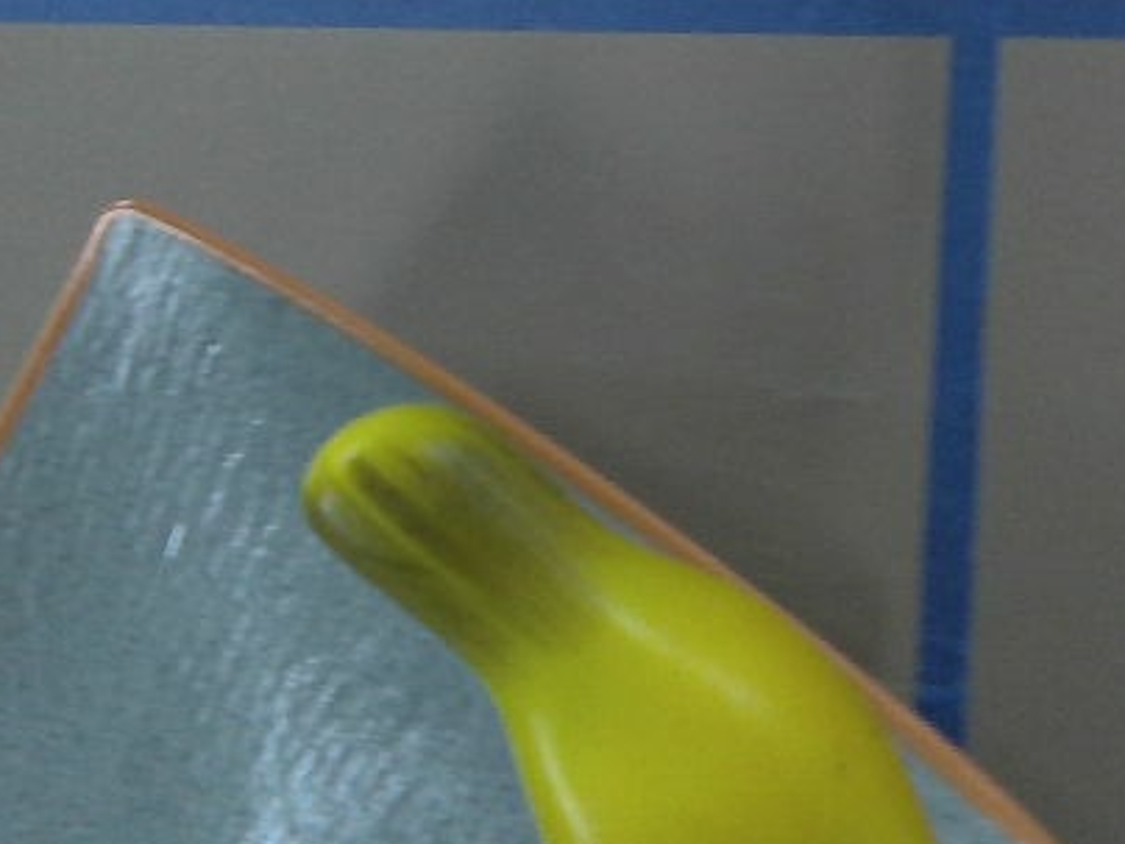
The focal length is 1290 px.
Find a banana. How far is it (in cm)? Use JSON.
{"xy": [714, 778], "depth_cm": 15.0}
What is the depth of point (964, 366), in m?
0.25
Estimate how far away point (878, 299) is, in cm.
26.1
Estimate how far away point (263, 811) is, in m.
0.24
